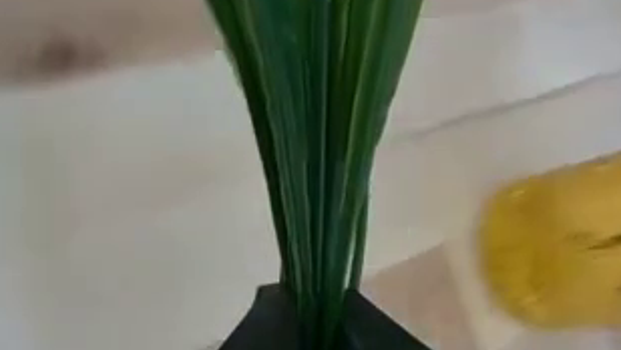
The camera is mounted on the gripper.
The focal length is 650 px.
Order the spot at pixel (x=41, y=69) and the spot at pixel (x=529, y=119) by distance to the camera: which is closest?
the spot at pixel (x=41, y=69)
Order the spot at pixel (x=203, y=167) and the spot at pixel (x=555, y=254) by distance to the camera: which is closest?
the spot at pixel (x=203, y=167)
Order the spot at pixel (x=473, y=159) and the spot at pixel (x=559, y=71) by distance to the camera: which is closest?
the spot at pixel (x=473, y=159)
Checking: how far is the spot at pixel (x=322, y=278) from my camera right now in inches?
3.8 inches
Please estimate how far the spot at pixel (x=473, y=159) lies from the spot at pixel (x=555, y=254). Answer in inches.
2.1 inches
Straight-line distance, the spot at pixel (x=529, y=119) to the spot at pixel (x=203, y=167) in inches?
6.4 inches
